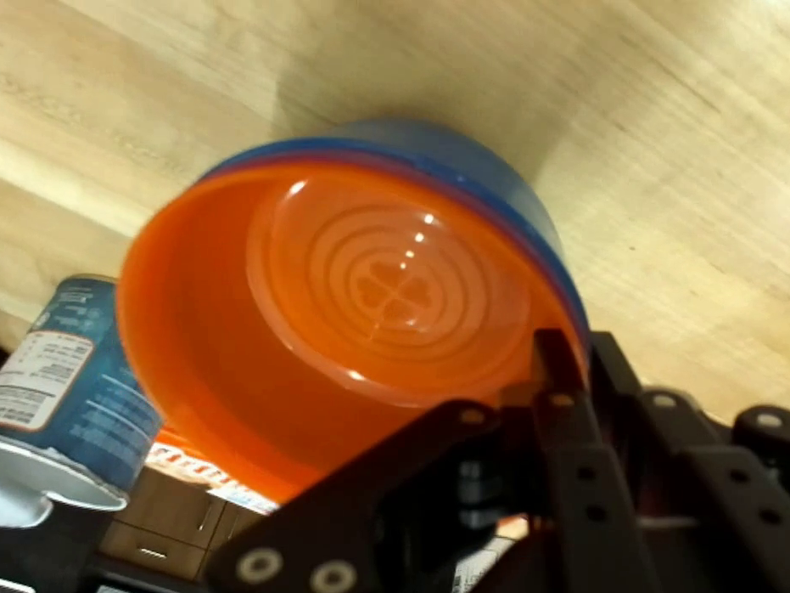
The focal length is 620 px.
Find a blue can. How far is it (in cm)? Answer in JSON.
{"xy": [60, 427], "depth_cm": 25.6}
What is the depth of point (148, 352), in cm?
16.7
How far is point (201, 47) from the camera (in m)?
0.18
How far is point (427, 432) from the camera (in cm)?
11.3
